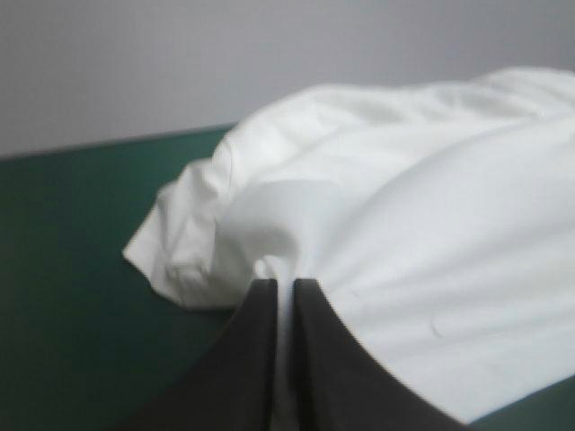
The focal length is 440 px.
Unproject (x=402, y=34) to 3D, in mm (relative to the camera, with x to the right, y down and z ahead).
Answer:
(123, -166, 466)

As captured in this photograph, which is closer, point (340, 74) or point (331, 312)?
point (331, 312)

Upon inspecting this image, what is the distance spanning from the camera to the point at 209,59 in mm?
414

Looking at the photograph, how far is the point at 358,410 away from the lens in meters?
0.062

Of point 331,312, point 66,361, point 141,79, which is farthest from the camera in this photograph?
point 141,79

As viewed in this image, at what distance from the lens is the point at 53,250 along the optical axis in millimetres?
313

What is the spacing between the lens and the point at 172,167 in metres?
0.353

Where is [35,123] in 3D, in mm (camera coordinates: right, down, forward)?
(-199, -56, 359)

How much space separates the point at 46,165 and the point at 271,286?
0.295 meters

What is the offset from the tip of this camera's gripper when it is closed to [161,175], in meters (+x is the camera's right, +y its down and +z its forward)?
(-0.097, -0.046, 0.228)

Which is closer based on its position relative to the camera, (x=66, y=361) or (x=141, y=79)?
(x=66, y=361)

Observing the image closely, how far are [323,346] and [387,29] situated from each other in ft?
1.457

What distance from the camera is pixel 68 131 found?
0.360m

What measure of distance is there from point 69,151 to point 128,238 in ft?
0.296

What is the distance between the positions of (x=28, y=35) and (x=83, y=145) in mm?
134

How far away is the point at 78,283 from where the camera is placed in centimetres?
30.4

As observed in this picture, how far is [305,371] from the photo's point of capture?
0.083m

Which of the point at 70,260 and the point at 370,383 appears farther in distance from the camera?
the point at 70,260

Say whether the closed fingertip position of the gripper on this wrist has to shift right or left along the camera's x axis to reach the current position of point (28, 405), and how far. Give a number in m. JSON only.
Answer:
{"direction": "left", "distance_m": 0.155}

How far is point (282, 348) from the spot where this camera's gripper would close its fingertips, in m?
0.012

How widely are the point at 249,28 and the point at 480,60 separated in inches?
9.33

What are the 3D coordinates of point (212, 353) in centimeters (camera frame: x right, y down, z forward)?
(-1.3, 2.9, 8.1)

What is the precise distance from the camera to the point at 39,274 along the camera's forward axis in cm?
30.4

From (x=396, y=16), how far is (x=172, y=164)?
0.960 ft

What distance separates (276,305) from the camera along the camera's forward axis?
10.1 centimetres

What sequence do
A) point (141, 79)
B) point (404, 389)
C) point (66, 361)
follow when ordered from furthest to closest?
point (141, 79) → point (66, 361) → point (404, 389)

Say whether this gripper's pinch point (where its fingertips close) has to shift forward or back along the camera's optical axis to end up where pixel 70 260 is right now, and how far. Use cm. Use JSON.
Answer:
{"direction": "forward", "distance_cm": 19.0}
